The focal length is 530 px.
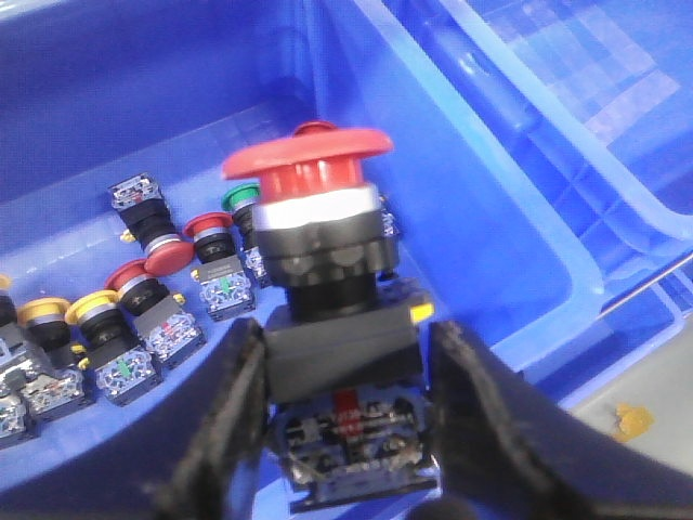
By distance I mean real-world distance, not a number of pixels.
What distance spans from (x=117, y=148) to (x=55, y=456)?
0.24 m

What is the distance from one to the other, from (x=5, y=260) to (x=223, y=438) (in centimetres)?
41.4

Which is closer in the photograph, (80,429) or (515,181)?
(515,181)

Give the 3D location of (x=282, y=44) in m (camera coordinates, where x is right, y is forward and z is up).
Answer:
(-0.054, 0.445, 0.160)

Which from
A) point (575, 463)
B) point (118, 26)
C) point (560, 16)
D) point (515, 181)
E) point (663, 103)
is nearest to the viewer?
point (575, 463)

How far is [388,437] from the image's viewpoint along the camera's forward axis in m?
0.11

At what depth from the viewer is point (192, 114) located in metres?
0.46

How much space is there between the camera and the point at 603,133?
514 millimetres

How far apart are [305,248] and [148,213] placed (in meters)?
0.34

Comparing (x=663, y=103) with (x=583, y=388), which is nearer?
(x=663, y=103)

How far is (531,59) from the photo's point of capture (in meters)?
0.55

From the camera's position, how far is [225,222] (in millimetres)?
415

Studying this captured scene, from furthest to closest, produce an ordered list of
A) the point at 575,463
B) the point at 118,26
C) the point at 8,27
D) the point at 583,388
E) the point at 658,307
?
the point at 658,307 > the point at 583,388 > the point at 118,26 > the point at 8,27 > the point at 575,463

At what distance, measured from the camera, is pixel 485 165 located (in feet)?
0.93

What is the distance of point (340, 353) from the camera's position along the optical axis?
10.4 cm

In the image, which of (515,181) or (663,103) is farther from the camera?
(663,103)

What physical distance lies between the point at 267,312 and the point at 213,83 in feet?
0.64

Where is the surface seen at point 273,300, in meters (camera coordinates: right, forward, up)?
(-0.058, 0.414, -0.050)

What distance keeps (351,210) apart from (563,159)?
0.24 meters

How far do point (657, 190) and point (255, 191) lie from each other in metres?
0.36

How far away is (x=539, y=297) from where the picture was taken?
29.1cm

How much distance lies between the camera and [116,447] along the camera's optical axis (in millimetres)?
68

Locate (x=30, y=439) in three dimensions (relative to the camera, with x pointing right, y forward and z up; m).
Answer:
(-0.213, 0.360, -0.136)
